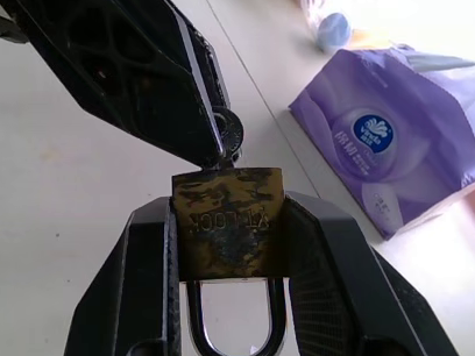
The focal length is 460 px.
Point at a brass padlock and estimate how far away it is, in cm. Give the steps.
Pixel: (227, 208)
Opposite edges: (227, 168), (231, 277)
Size in pixels = sqrt((231 - 227)**2 + (277 - 168)**2) = 109 px
True size ~ 2.2 cm
Distance = focal length * true size / size in pixels = 460 * 2.2 / 109 = 9.3 cm
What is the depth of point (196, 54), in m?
0.100
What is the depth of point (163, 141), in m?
0.106
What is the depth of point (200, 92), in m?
0.099
